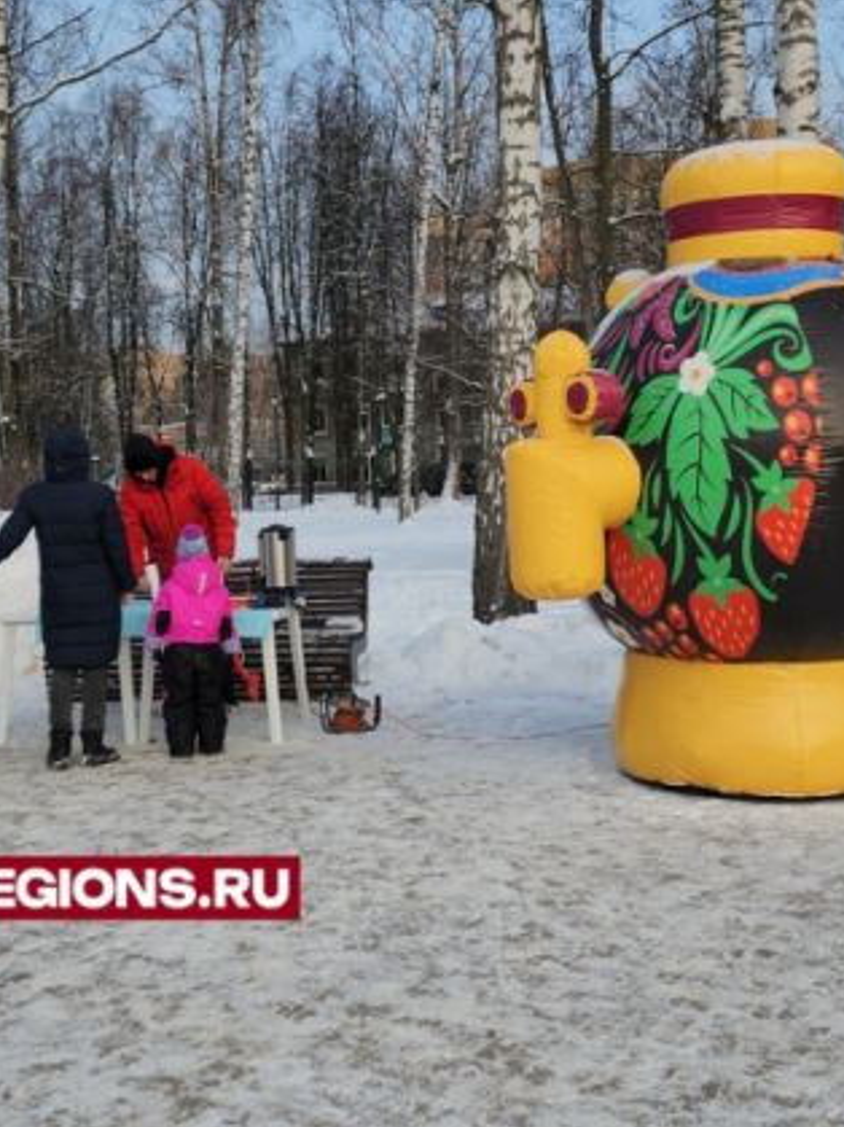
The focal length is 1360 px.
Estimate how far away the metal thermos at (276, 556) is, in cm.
800.8
